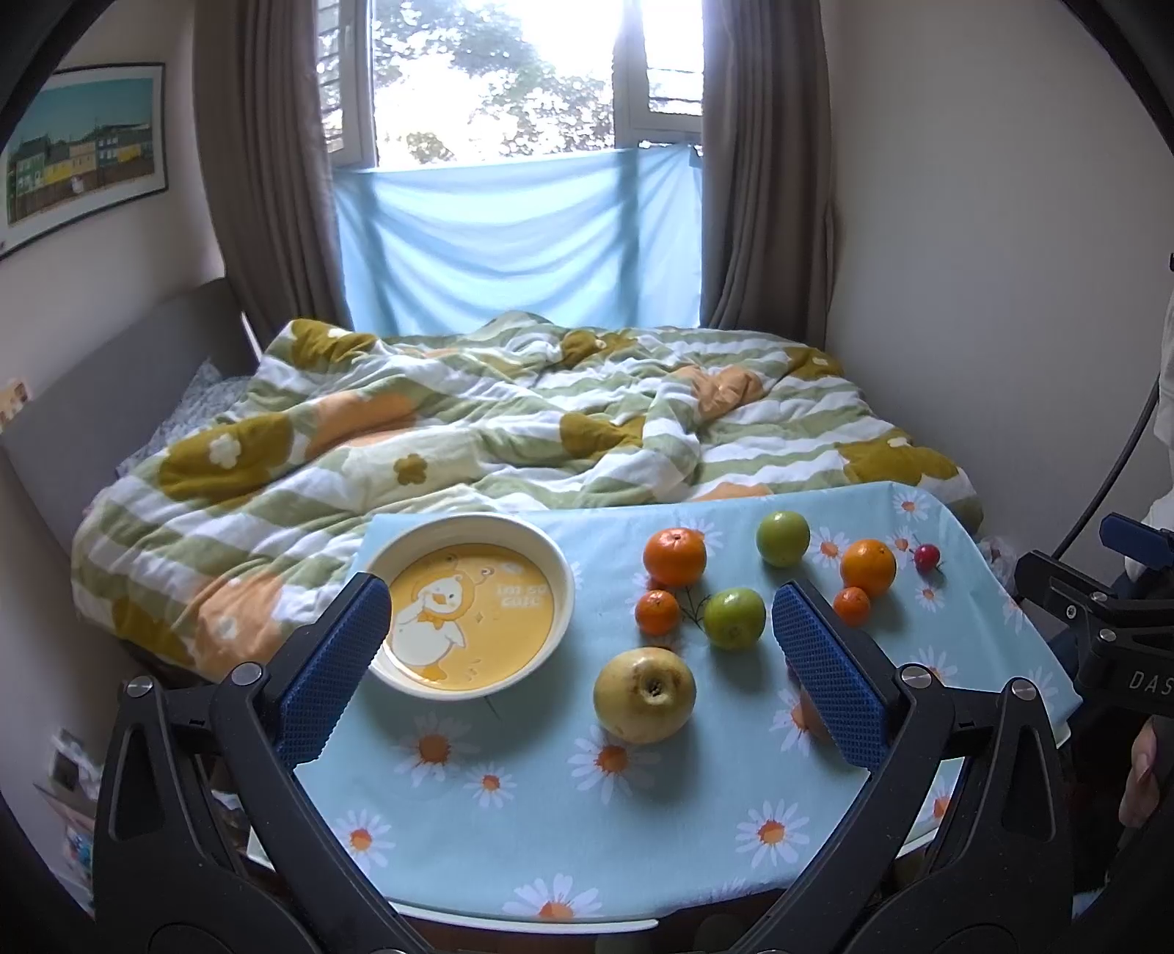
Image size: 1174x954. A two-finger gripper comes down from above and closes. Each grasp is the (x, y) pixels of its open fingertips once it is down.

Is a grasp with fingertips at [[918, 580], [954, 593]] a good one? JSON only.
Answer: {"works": false, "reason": "misses"}

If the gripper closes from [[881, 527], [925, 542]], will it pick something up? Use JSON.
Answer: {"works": false, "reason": "misses"}

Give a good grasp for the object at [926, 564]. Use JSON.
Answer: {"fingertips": [[905, 558], [941, 569]]}

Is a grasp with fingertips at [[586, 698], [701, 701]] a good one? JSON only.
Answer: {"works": true}

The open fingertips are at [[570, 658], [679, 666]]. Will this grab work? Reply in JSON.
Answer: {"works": false, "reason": "slips"}

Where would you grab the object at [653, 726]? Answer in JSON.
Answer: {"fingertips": [[581, 688], [707, 707]]}

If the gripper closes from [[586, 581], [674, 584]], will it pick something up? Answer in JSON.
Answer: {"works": false, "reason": "finger_hits_object"}

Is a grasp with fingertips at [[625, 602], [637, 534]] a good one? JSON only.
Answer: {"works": false, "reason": "slips"}

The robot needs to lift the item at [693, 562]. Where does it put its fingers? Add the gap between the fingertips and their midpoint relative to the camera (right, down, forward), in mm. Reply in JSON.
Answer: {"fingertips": [[632, 561], [713, 572]], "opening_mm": 76, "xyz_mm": [82, 108, 400]}

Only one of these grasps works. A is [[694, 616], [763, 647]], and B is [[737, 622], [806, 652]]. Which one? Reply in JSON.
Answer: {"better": "A", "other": "finger_hits_object"}

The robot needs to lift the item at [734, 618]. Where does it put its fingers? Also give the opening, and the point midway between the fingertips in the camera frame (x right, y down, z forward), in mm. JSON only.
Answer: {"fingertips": [[690, 613], [771, 641]], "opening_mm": 73, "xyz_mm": [121, 147, 336]}

